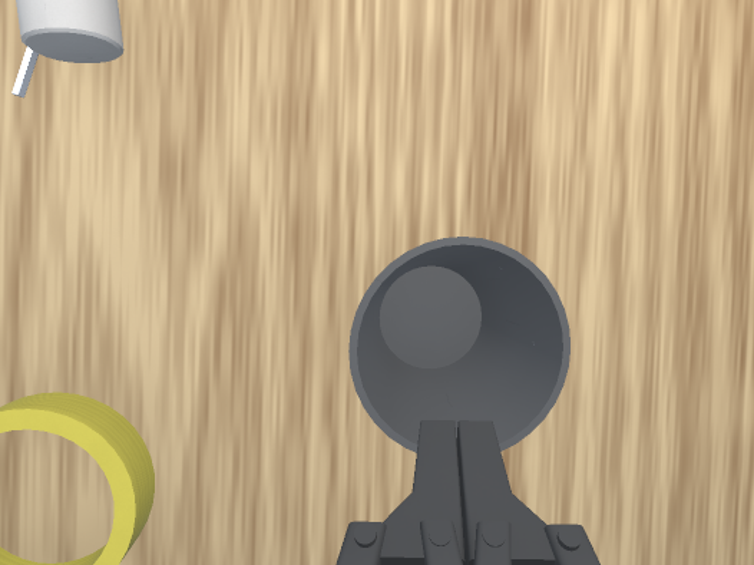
To be in line with the roll of tape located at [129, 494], the fingertips should slide 13.8 cm left.
To be in line with the driver bit, the fingertips should slide 19.4 cm left.
To be in line with point [17, 482], the fingertips should slide 20.2 cm left.
To be in line with the cup, the fingertips should slide 1.3 cm right.
